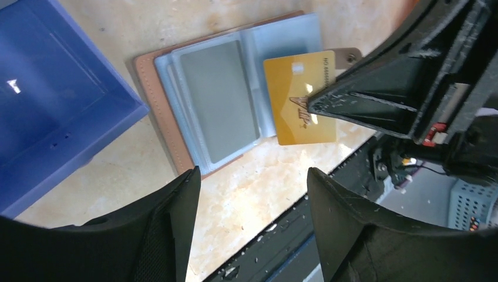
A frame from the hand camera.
The lateral shift required before the jaws line up with the yellow-gold card at (299, 73) is 3.7cm to the right.
The camera is separated from the yellow-gold card at (299, 73) by 20.3cm.
